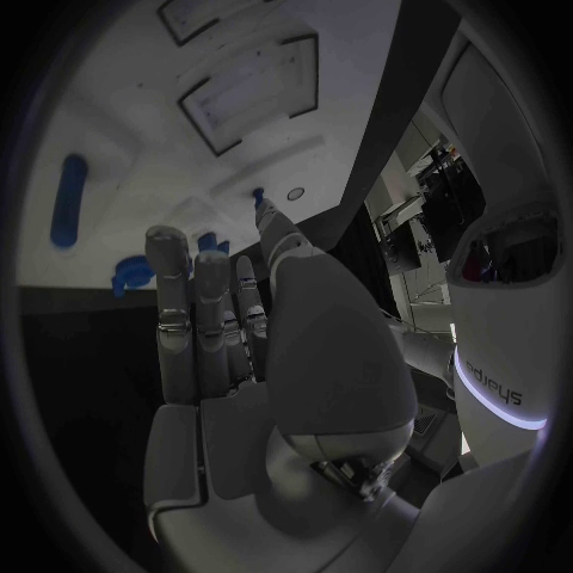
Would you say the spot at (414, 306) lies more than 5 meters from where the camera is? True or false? False
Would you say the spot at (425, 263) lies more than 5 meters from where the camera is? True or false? False
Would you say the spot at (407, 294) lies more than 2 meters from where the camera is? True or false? True
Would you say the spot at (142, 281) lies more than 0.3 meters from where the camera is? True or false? False
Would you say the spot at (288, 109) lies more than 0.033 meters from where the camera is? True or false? True
